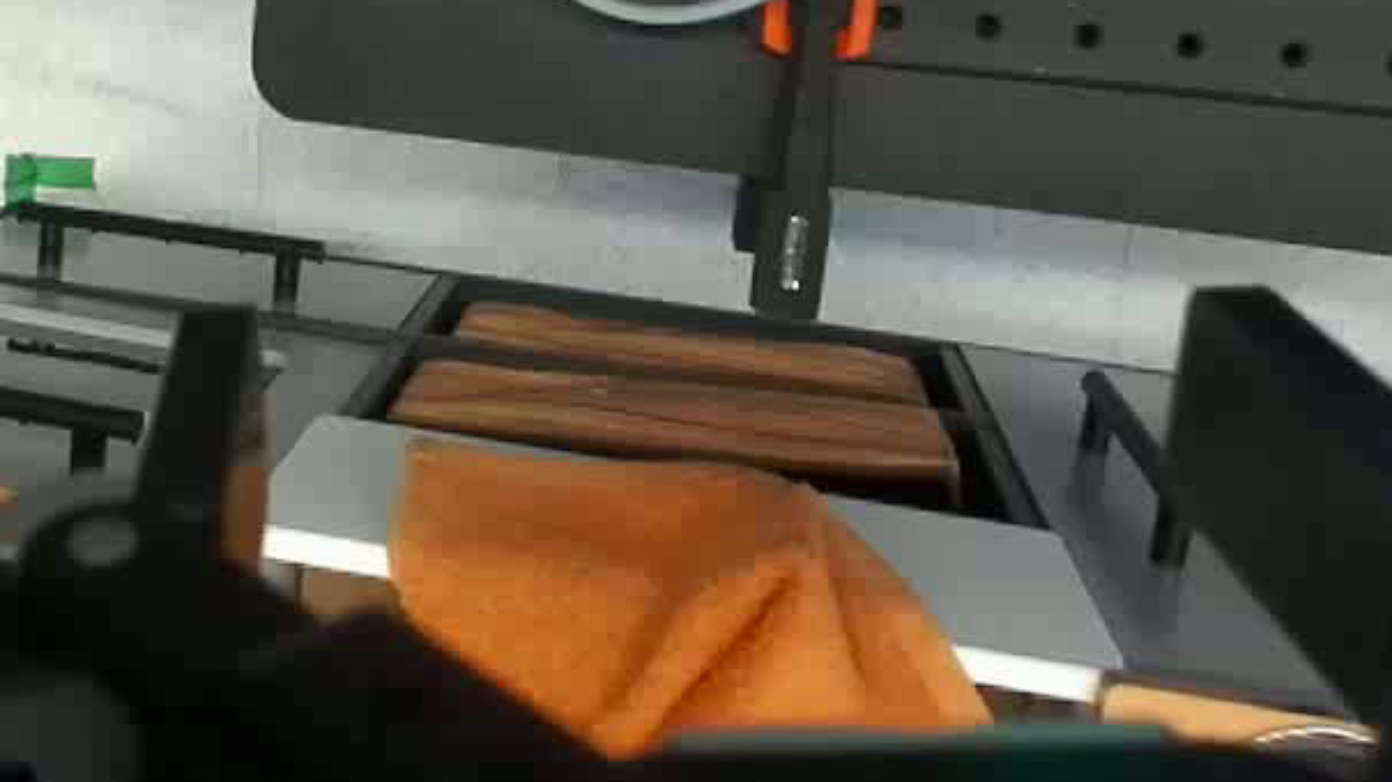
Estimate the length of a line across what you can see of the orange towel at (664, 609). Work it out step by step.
Physical span ≈ 22.2 cm
Opposite edges: (397, 587), (942, 633)
Apparent span = √((942 − 397)² + (633 − 587)²) = 547 px
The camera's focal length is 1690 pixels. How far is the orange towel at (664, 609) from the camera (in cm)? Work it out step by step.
Depth = focal length × physical span / apparent span = 1690 × 22.2 / 547 = 68.6 cm
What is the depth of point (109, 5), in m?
1.237
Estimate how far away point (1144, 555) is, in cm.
79.6
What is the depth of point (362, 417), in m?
0.888
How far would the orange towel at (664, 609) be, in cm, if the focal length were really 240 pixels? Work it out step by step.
Depth = focal length × physical span / apparent span = 240 × 22.2 / 547 = 9.7 cm
